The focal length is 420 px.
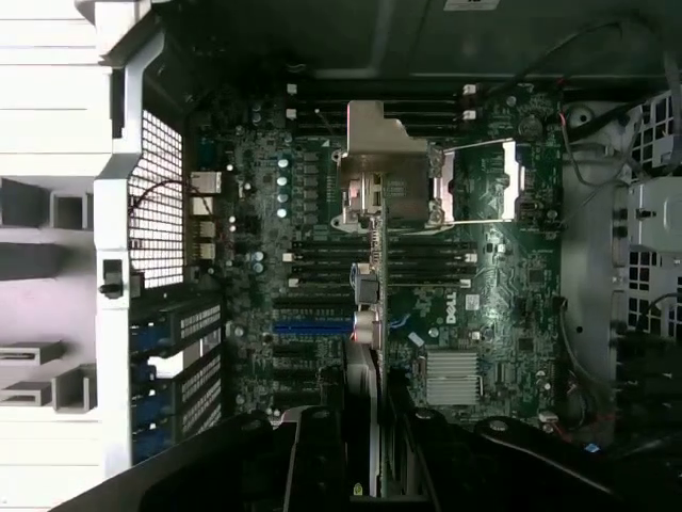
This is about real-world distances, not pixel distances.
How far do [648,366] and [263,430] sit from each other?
0.294 m

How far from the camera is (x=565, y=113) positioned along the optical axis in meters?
0.359

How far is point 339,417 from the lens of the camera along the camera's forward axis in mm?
110

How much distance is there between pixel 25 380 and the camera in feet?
1.219

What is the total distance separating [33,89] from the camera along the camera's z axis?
0.375m

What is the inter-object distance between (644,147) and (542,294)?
147 mm

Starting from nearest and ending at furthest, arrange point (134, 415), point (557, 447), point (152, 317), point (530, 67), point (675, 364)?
point (557, 447) → point (134, 415) → point (152, 317) → point (675, 364) → point (530, 67)

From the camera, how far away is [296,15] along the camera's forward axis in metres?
0.254

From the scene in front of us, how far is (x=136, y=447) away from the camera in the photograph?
0.755ft

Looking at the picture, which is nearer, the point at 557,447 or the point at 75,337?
the point at 557,447

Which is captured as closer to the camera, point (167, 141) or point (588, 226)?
point (167, 141)

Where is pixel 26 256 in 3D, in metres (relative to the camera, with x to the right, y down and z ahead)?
(-0.254, -0.004, 0.335)

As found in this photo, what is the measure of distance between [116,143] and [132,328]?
99mm

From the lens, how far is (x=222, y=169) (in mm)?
352

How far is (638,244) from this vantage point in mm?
274

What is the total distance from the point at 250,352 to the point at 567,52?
0.336m

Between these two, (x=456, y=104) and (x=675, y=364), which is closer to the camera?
(x=675, y=364)

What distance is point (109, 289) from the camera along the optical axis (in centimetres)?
20.3

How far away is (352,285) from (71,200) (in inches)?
9.46

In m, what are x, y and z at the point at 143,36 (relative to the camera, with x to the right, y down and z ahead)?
(-0.102, -0.116, 0.215)

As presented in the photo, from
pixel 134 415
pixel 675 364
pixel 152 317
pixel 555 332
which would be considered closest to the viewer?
pixel 134 415

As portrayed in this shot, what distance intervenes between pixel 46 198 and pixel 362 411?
37.4 centimetres

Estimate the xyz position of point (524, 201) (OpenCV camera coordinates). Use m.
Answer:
(0.154, -0.050, 0.348)
